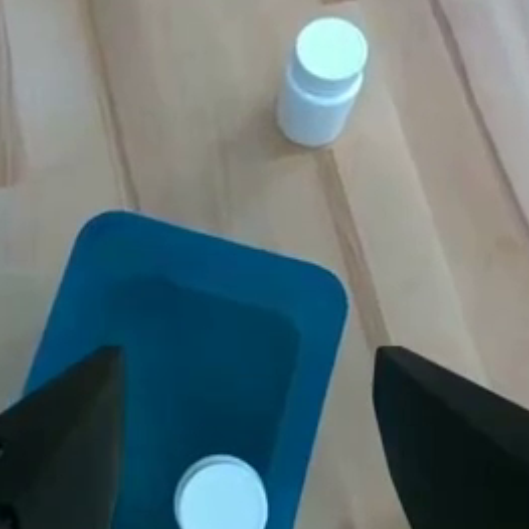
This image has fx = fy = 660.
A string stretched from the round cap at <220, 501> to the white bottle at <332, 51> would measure 21.8cm.
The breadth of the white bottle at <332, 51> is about 3.9cm.
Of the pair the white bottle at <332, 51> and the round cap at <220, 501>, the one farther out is the white bottle.
